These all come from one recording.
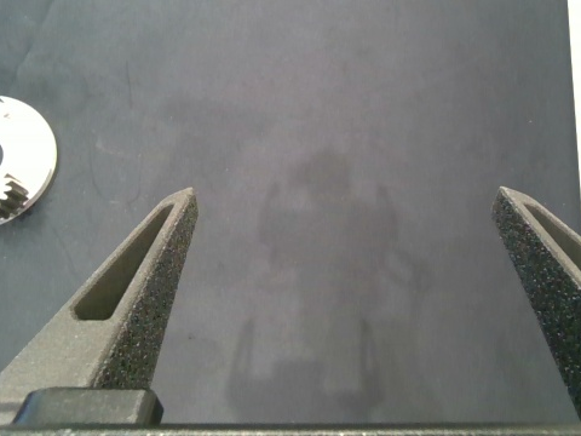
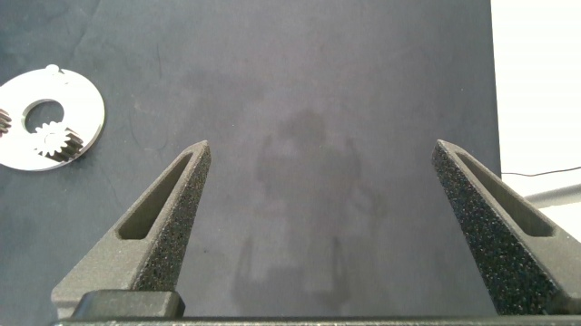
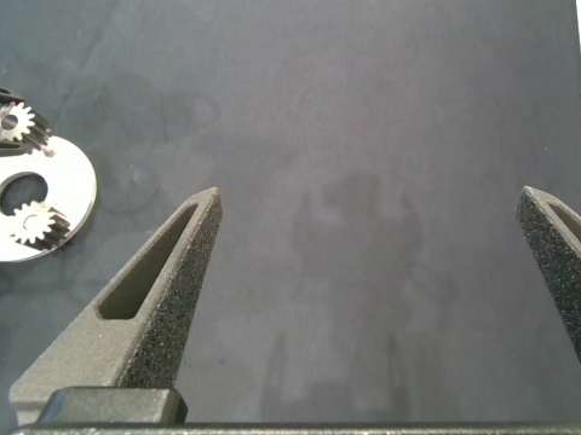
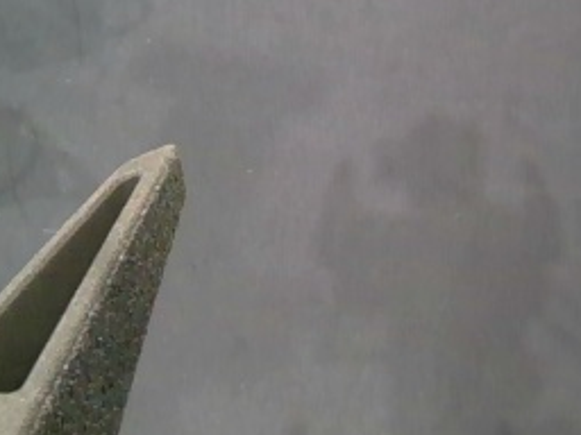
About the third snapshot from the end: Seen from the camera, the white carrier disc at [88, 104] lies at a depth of three hundred seventy-three millimetres.
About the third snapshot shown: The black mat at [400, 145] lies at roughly four hundred twenty-six millimetres from the camera.
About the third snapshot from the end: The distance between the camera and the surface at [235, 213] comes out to three hundred fifty-three millimetres.
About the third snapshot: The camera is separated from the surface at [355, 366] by three hundred fifty-four millimetres.
